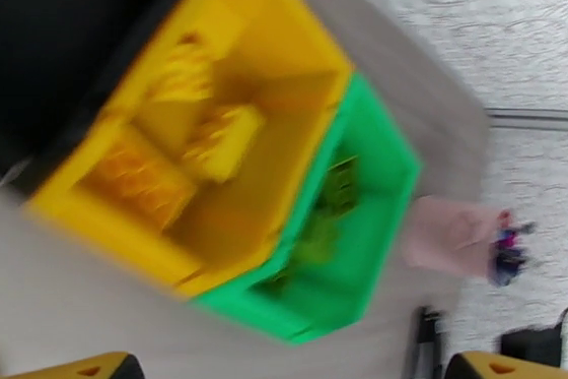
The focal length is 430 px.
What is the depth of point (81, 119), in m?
0.16
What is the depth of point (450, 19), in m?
0.46
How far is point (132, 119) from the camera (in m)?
0.25
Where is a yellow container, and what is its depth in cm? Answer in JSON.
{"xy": [226, 103], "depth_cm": 29.7}
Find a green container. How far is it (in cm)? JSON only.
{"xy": [323, 298], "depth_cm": 33.7}
